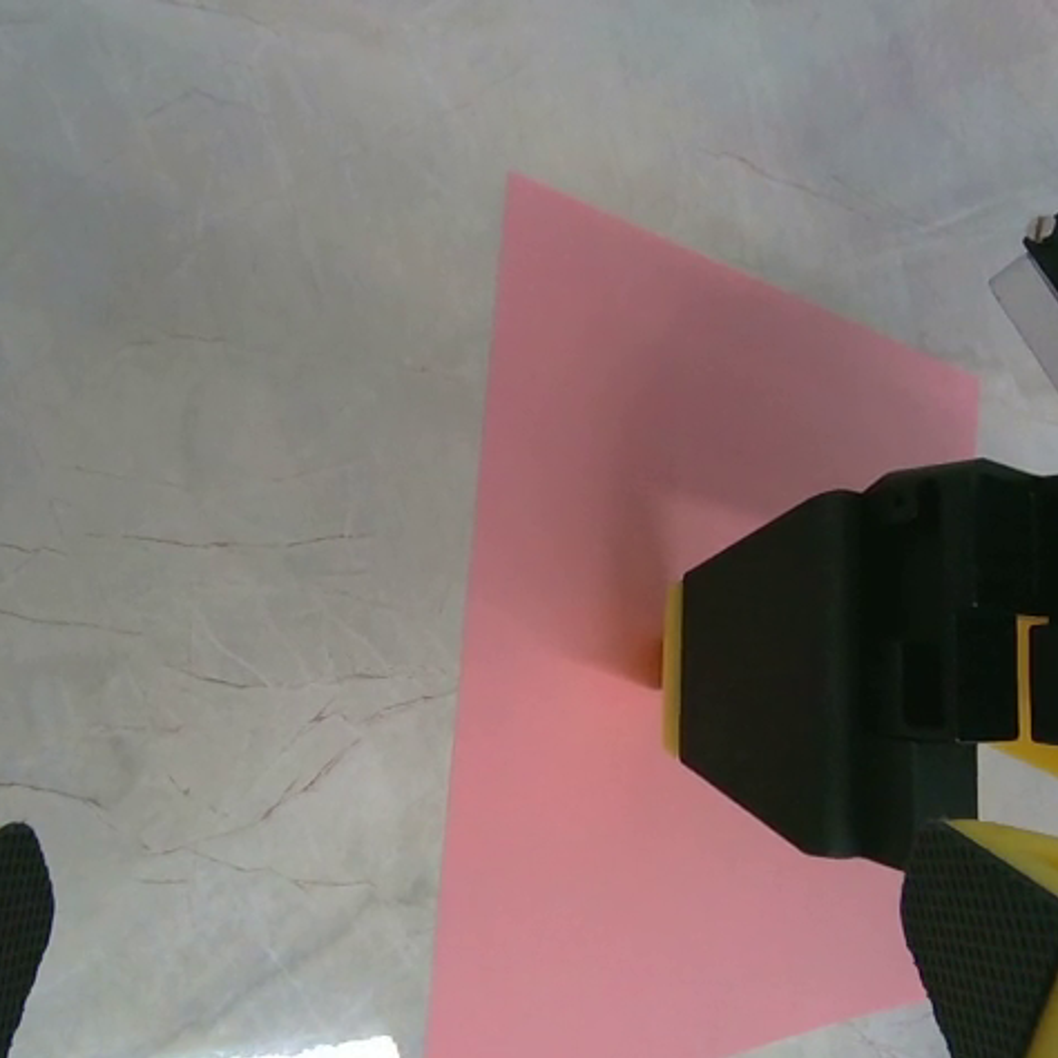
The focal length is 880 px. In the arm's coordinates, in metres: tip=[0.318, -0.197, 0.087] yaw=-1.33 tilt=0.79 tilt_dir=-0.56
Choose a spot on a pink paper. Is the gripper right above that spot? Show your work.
Pink paper: at (628, 925)
Where the gripper would land: (232, 768)
Offset right in the picture: about 0.093 m
Offset up in the picture: about -0.046 m
Picture right, in the arm's axes = (cos(yaw), sin(yaw)) = (cos(-1.33), sin(-1.33)) = (0.238, -0.971)
Picture up, in the arm's axes = (-sin(yaw), cos(yaw)) = (0.971, 0.238)
Move = offset right * picture right + offset up * picture up = 0.093 * (0.238, -0.971) + (-0.046) * (0.971, 0.238) = (-0.023, -0.101) m
Goal = tip + move = (0.318, -0.197) + (-0.023, -0.101) = (0.295, -0.298) m
Distance to move = sqrt((-0.023)^2 + (-0.101)^2) = 0.104 m
Lined up (within 0.02 m)? 0.104 >= 0.02, so no
